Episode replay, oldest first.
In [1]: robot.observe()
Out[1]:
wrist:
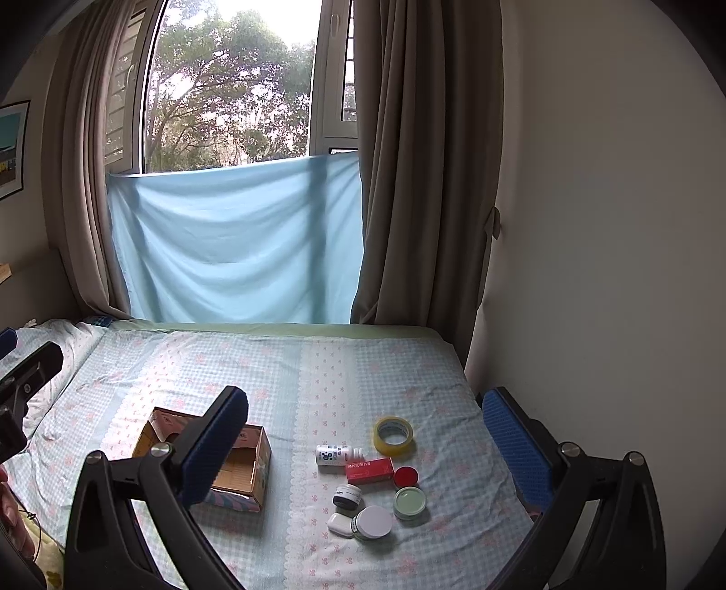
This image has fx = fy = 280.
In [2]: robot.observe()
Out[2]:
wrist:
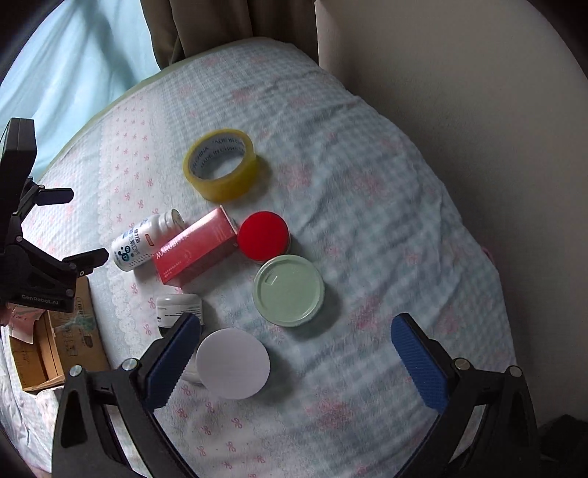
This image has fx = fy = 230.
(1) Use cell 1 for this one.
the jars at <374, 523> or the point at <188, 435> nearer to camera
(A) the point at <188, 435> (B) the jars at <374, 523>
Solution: A
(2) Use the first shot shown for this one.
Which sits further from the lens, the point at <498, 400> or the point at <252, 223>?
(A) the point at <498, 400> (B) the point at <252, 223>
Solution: B
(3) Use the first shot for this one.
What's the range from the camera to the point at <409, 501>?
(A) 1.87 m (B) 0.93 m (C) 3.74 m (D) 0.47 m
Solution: D
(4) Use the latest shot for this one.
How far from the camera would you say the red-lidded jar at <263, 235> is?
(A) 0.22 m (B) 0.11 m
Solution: A
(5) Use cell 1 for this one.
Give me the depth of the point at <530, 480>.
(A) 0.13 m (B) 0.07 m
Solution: B
